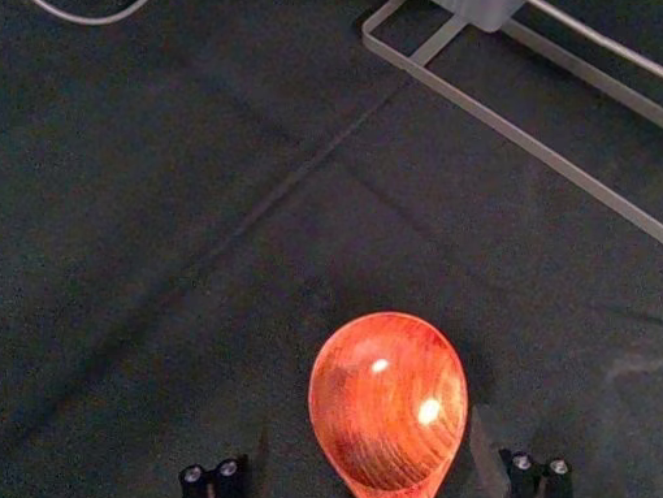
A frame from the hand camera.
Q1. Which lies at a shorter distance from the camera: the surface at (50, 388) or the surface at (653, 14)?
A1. surface at (50, 388)

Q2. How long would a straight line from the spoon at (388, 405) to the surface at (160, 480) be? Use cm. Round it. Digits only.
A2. 10

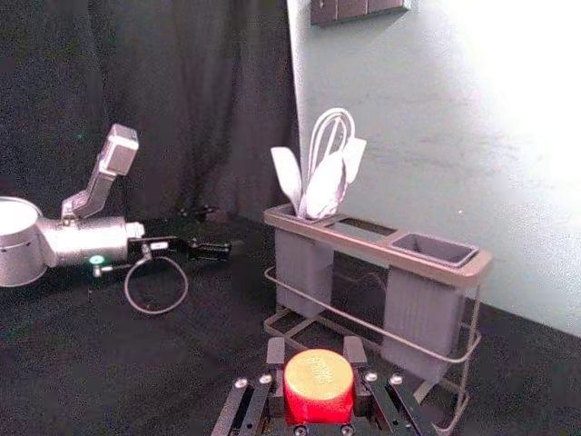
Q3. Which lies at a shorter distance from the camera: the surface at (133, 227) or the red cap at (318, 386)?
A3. red cap at (318, 386)

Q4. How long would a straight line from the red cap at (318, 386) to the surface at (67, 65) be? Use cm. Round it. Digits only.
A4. 85

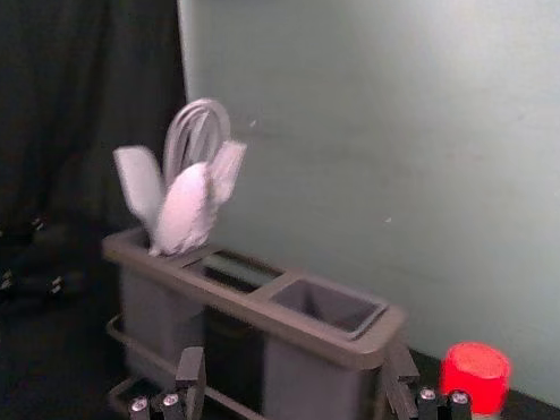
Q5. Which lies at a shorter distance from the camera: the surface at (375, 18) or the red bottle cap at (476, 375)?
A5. red bottle cap at (476, 375)

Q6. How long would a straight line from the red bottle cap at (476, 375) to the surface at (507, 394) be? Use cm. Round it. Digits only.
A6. 28

